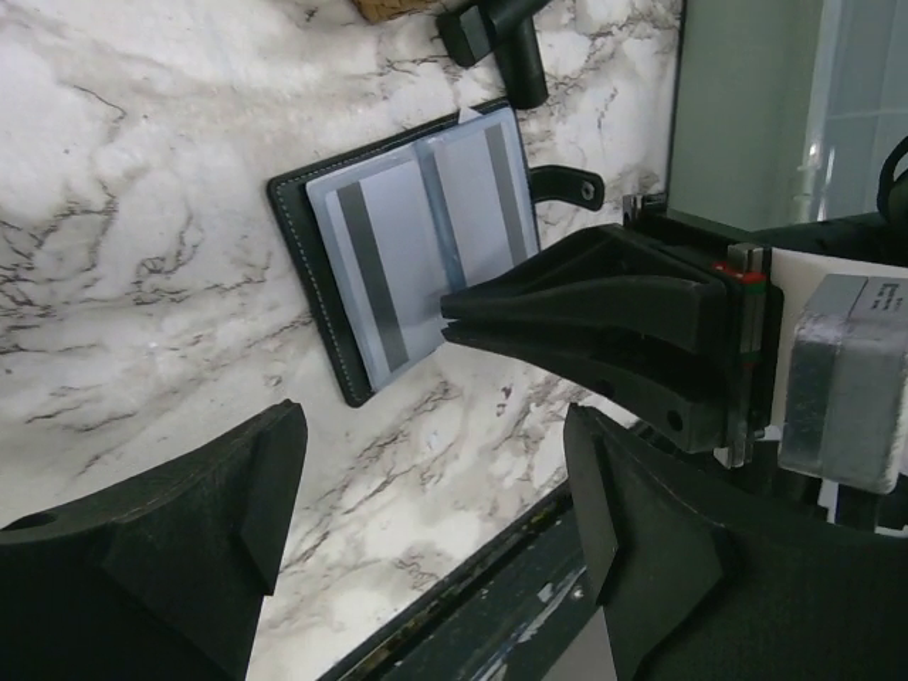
Measured against the claw, the black card holder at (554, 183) lies right.
Counting only the direction the gripper points, the black card holder is ahead of the jaw tips by 18.9 centimetres.
